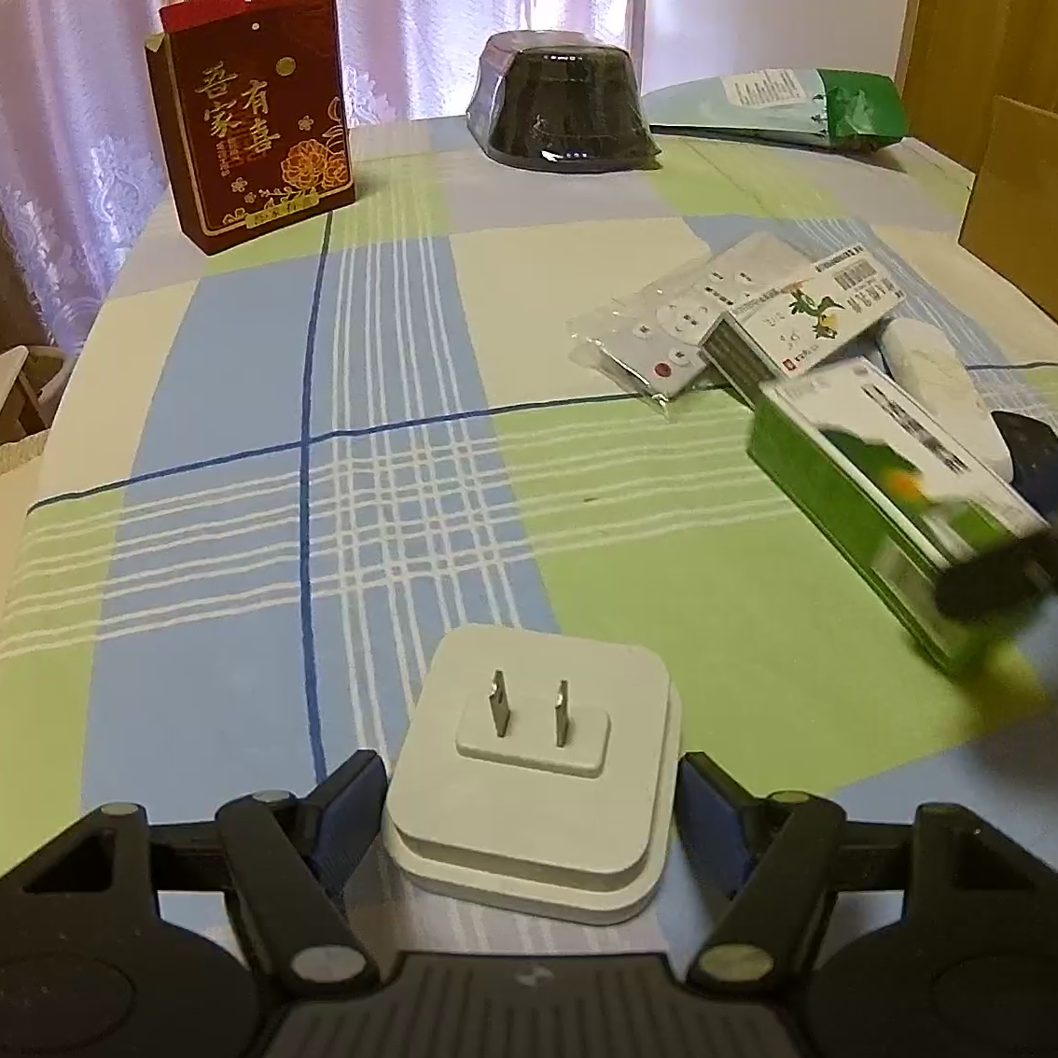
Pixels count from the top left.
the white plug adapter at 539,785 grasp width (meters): 0.057
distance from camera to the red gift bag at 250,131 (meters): 0.311
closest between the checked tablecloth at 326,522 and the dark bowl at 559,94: checked tablecloth
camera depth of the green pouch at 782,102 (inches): 19.0
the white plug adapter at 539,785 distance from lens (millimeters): 135
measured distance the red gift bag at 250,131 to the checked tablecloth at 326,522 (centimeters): 27.4
